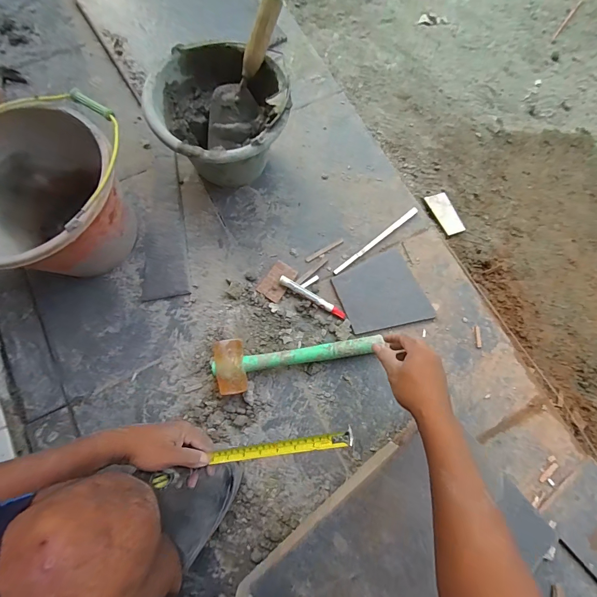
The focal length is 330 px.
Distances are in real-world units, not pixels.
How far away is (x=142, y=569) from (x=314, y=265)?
0.545m

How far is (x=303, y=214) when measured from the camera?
27.83 inches

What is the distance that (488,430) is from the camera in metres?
0.607

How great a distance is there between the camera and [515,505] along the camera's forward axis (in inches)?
19.62

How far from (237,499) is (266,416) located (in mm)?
141

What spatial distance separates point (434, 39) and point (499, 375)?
1.008m

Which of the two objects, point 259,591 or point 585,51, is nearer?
point 259,591

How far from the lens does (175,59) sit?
2.003 feet

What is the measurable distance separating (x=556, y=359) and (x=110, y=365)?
2.945 feet

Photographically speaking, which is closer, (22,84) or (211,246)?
(211,246)

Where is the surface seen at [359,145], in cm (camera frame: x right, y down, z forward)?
(14.0, -35.2, 75.6)

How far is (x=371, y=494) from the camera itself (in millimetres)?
504

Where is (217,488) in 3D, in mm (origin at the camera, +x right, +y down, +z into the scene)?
(-129, 303, 525)

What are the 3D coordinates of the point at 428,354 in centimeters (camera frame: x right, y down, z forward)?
(17.1, 7.4, 43.2)

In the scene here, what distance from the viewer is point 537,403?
617mm

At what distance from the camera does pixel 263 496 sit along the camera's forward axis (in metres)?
0.567

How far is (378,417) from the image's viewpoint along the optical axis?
0.606 m

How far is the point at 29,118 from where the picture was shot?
0.577 meters

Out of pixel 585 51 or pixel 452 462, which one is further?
pixel 585 51

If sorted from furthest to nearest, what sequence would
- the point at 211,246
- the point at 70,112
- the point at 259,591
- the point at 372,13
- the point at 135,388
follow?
1. the point at 372,13
2. the point at 211,246
3. the point at 135,388
4. the point at 70,112
5. the point at 259,591

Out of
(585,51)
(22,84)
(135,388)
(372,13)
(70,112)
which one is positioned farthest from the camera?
(585,51)

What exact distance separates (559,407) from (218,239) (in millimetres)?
753

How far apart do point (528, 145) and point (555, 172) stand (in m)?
0.108
